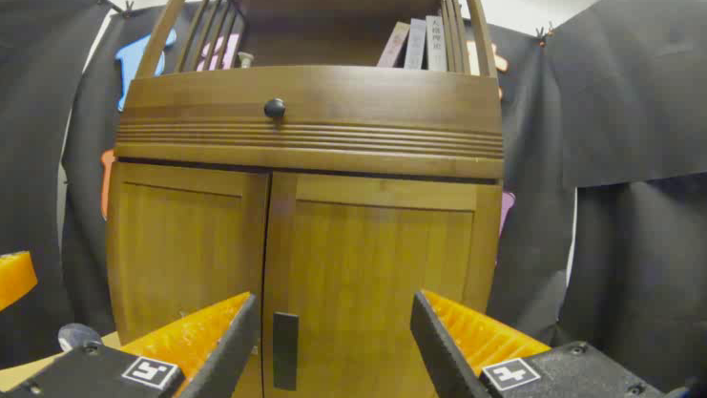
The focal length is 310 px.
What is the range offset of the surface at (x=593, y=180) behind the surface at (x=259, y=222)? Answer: The surface at (x=593, y=180) sits 44.1 centimetres further back.
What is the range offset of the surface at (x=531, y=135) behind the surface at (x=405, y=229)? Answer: The surface at (x=531, y=135) sits 66.9 centimetres further back.
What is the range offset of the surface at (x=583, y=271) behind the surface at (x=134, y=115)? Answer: The surface at (x=583, y=271) sits 49.1 centimetres further back.
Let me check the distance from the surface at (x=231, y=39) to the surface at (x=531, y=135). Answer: About 111.4 centimetres, straight-line.
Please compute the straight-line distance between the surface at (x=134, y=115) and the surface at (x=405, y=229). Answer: ~43.1 centimetres
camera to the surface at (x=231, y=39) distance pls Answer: Approximately 73.3 centimetres.
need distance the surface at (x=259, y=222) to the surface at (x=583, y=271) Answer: Roughly 110.7 centimetres in a straight line.
